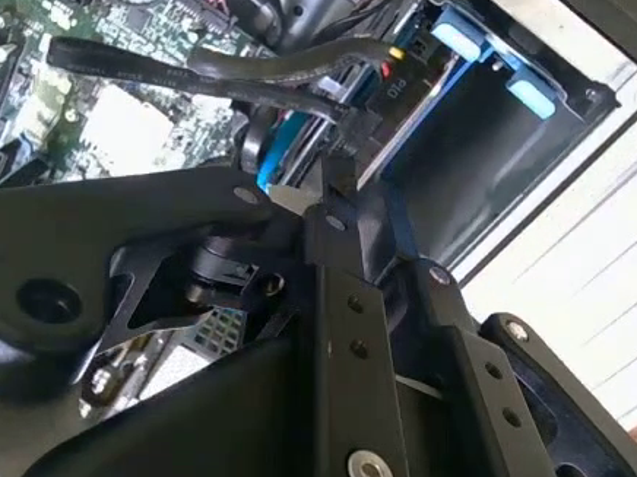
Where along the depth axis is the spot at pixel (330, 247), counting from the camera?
11.1 centimetres.

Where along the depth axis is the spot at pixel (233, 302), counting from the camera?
10.6 centimetres.

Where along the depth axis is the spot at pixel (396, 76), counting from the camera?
18.4 centimetres.

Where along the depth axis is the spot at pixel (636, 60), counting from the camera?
16.1 centimetres.

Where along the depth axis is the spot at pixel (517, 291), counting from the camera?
41.2 centimetres.

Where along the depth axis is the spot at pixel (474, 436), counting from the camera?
7.8 centimetres.

